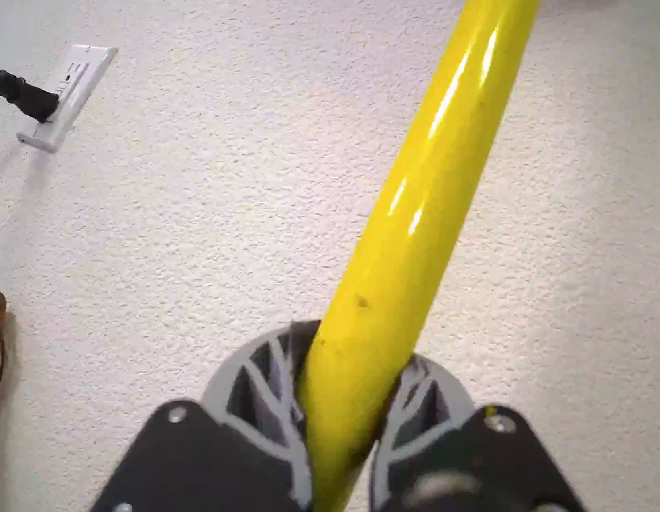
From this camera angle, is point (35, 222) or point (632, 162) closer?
point (632, 162)

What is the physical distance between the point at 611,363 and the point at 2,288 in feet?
1.410

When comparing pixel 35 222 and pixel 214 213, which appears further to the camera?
pixel 35 222

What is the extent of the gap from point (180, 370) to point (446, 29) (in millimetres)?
291

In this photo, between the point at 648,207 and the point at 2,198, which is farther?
the point at 2,198

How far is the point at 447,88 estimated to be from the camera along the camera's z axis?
0.308 feet

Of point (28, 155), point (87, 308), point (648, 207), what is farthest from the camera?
point (28, 155)

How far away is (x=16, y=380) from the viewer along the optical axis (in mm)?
267

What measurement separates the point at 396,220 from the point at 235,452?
5.7cm

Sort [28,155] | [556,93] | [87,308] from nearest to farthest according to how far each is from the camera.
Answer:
[556,93] < [87,308] < [28,155]

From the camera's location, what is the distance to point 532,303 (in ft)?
0.668

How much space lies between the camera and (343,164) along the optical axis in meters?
0.249

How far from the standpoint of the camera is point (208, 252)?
254mm

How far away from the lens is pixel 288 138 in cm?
26.3

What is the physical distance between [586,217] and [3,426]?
1.394 ft

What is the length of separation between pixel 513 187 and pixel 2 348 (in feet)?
1.255

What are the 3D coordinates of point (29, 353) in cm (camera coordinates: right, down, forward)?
(-22.5, 7.4, 26.9)

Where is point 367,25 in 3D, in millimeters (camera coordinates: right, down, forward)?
(28, -171, 273)

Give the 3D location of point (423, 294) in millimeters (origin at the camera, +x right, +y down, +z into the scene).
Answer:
(21, 9, 86)

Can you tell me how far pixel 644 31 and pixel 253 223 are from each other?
0.995ft

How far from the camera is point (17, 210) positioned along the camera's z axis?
309 millimetres

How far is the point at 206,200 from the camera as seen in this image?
265 mm

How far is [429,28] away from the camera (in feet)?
0.856
